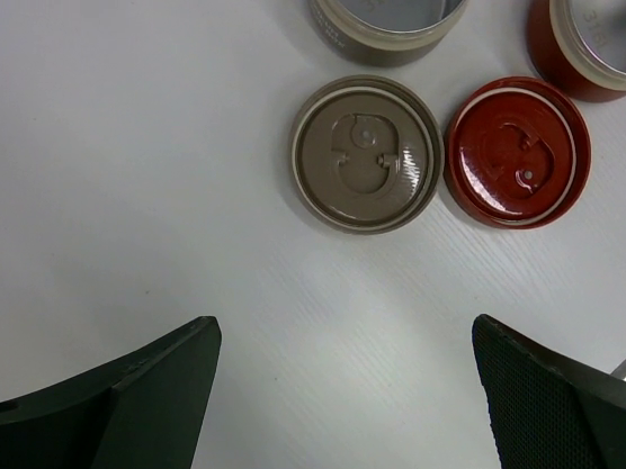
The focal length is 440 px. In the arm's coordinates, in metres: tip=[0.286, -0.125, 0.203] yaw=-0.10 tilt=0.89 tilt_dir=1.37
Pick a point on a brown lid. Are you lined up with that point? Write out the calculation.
Brown lid: pixel (367, 137)
Where the gripper would land if it went straight down: (316, 299)
Offset right in the picture ~ 0.038 m
Offset up in the picture ~ 0.121 m
Picture right, in the arm's axes = (cos(yaw), sin(yaw)) = (cos(-0.10), sin(-0.10)) = (0.995, -0.100)
Picture up, in the arm's axes = (-sin(yaw), cos(yaw)) = (0.100, 0.995)
Move = offset right * picture right + offset up * picture up = 0.038 * (0.995, -0.100) + 0.121 * (0.100, 0.995) = (0.050, 0.117) m
Target = tip + move = (0.286, -0.125) + (0.050, 0.117) = (0.336, -0.008) m
Distance to move = sqrt(0.050**2 + 0.117**2) = 0.127 m
Lined up (within 0.02 m)? 0.127 >= 0.02, so no
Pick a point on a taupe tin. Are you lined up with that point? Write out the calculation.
Taupe tin: pixel (376, 33)
Where the gripper would land if it went straight down: (316, 299)
Offset right in the picture ~ 0.038 m
Offset up in the picture ~ 0.180 m
Picture right, in the arm's axes = (cos(yaw), sin(yaw)) = (cos(-0.10), sin(-0.10)) = (0.995, -0.100)
Picture up, in the arm's axes = (-sin(yaw), cos(yaw)) = (0.100, 0.995)
Move = offset right * picture right + offset up * picture up = 0.038 * (0.995, -0.100) + 0.180 * (0.100, 0.995) = (0.056, 0.175) m
Target = tip + move = (0.286, -0.125) + (0.056, 0.175) = (0.342, 0.050) m
Distance to move = sqrt(0.056**2 + 0.175**2) = 0.184 m
Lined up (within 0.02 m)? 0.184 >= 0.02, so no
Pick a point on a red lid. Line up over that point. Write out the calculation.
Red lid: pixel (519, 143)
Where the gripper would land if it went straight down: (316, 299)
Offset right in the picture ~ 0.161 m
Offset up in the picture ~ 0.122 m
Picture right, in the arm's axes = (cos(yaw), sin(yaw)) = (cos(-0.10), sin(-0.10)) = (0.995, -0.100)
Picture up, in the arm's axes = (-sin(yaw), cos(yaw)) = (0.100, 0.995)
Move = offset right * picture right + offset up * picture up = 0.161 * (0.995, -0.100) + 0.122 * (0.100, 0.995) = (0.172, 0.105) m
Target = tip + move = (0.286, -0.125) + (0.172, 0.105) = (0.458, -0.020) m
Distance to move = sqrt(0.172**2 + 0.105**2) = 0.202 m
Lined up before moving (within 0.02 m)? 0.202 >= 0.02, so no
